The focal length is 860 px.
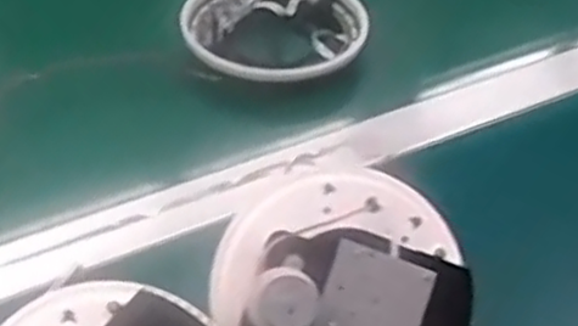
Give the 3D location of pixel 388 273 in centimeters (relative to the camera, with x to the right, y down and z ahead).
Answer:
(4.6, 5.1, 39.6)

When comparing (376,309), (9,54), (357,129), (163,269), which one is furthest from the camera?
(9,54)

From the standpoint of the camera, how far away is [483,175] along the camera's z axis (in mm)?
593

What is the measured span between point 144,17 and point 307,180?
847 mm

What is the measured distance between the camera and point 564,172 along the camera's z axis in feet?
1.915

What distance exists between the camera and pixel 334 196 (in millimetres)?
424

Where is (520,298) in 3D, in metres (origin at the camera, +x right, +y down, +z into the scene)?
(0.171, 0.101, 0.636)

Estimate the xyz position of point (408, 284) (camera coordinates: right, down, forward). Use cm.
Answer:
(5.5, 5.6, 39.5)

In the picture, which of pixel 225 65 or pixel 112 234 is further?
pixel 225 65

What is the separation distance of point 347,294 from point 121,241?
161 millimetres

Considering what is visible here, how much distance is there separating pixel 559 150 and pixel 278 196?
0.800ft

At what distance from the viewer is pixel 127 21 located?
1219 millimetres

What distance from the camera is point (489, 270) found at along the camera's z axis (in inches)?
24.89

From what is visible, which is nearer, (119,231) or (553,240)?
(119,231)

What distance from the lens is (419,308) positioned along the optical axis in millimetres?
394

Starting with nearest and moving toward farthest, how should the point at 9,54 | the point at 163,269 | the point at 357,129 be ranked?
the point at 163,269 → the point at 357,129 → the point at 9,54

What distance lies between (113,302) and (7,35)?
3.004 feet

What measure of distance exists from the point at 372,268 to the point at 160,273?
14.5 centimetres

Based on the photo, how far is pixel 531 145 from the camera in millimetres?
578

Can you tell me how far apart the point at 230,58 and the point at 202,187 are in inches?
4.69

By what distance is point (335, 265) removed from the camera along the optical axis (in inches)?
15.48

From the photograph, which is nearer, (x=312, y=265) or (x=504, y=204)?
(x=312, y=265)

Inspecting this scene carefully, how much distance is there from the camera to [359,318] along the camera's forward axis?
39.0 centimetres
